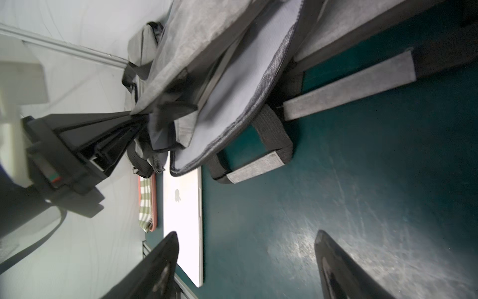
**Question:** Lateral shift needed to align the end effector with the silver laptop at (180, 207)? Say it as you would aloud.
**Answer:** six inches left

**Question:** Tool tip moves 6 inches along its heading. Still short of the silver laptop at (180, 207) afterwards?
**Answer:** yes

